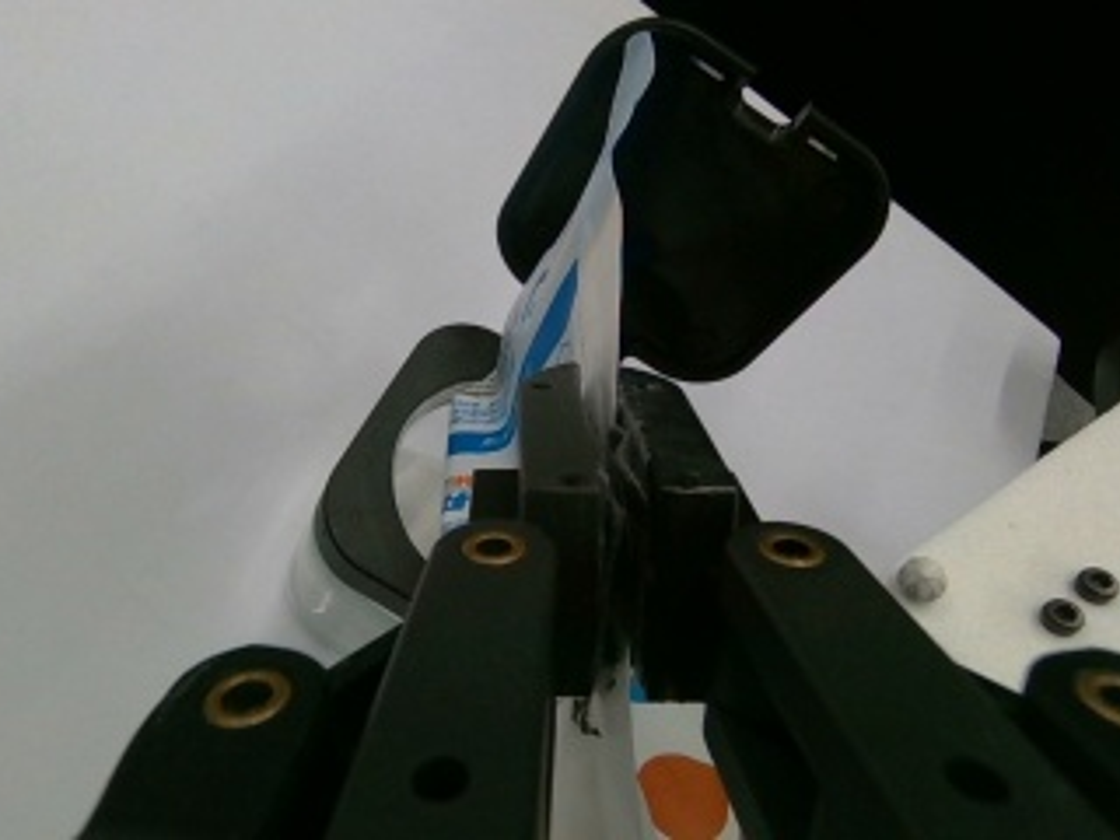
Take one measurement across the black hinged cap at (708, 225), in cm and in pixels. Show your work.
Physical span ≈ 7.1 cm
Opposite edges: (554, 118), (813, 298)
Span in pixels = √((813 - 554)² + (298 - 118)²) = 315 px
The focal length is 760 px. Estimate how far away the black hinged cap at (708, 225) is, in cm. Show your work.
Distance from the camera = focal length · physical span / span in pixels = 760 · 7.1 / 315 = 17.1 cm
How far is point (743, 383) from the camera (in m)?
0.34
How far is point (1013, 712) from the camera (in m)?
0.06
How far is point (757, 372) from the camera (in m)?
0.35
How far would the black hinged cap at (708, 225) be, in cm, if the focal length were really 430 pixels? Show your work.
Distance from the camera = focal length · physical span / span in pixels = 430 · 7.1 / 315 = 9.7 cm
